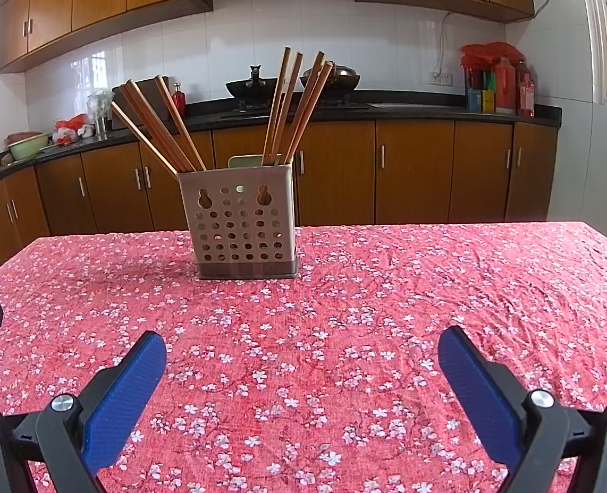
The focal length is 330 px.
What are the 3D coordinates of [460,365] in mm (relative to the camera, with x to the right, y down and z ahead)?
(50, 38, 91)

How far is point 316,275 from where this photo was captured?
413 mm

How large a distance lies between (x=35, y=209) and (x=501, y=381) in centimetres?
212.7

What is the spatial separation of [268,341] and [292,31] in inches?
77.23

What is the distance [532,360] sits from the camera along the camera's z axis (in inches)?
9.41

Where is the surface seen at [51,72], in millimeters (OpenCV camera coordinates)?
(-1880, -1280, 1640)

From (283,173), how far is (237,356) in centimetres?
19.4

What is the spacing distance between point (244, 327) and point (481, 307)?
25.8 cm

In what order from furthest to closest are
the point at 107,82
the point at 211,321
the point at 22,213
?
the point at 107,82, the point at 22,213, the point at 211,321

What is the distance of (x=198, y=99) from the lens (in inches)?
72.26

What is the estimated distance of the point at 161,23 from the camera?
159.9cm

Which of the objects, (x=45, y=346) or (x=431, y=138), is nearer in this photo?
(x=45, y=346)

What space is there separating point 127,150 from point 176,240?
1.196 meters

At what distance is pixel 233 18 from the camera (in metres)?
1.629

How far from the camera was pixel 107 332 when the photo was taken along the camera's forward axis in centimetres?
31.1

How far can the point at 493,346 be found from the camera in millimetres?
268

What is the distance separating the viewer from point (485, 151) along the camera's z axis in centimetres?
147.0

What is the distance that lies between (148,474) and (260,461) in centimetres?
8.2

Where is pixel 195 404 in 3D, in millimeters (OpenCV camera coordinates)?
(-87, 128, 234)

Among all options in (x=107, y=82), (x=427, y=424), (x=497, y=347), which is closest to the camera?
(x=427, y=424)

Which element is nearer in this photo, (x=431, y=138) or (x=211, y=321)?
(x=211, y=321)

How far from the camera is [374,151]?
147.3 centimetres

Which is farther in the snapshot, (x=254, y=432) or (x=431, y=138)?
(x=431, y=138)
